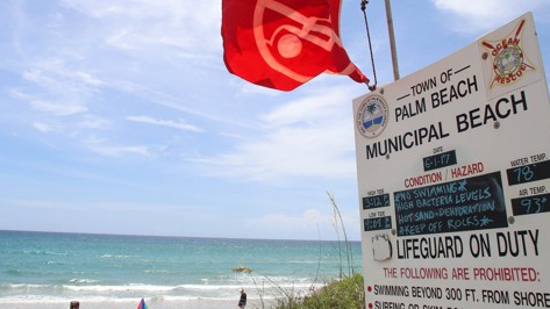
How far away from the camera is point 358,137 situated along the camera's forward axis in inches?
108

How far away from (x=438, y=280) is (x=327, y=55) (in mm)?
1774

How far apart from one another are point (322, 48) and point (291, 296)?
445 cm

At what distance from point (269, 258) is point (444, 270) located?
5470 centimetres

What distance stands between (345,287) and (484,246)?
4956 mm

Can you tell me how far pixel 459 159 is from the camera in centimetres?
205

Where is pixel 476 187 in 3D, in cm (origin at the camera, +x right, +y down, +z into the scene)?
(91, 15, 195)

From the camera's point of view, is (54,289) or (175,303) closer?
(175,303)

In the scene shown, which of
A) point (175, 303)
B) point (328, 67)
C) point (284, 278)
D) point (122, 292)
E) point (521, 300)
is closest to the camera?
point (521, 300)

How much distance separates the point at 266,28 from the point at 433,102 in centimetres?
166

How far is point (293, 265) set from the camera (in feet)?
145

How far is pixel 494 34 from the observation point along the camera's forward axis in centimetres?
196

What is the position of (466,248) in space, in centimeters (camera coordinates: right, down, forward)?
(88, 43, 197)

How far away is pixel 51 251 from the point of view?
2138 inches

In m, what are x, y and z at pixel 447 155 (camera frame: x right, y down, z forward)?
(0.85, 0.00, 2.13)

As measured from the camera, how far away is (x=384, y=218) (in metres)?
2.48

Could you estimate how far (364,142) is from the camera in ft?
8.80

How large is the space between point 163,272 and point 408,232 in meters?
34.1

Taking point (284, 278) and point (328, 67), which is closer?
point (328, 67)

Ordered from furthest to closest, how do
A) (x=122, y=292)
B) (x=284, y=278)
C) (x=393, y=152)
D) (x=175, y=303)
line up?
(x=284, y=278)
(x=122, y=292)
(x=175, y=303)
(x=393, y=152)

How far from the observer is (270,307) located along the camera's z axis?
695 cm

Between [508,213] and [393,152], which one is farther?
[393,152]

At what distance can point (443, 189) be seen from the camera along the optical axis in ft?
6.98
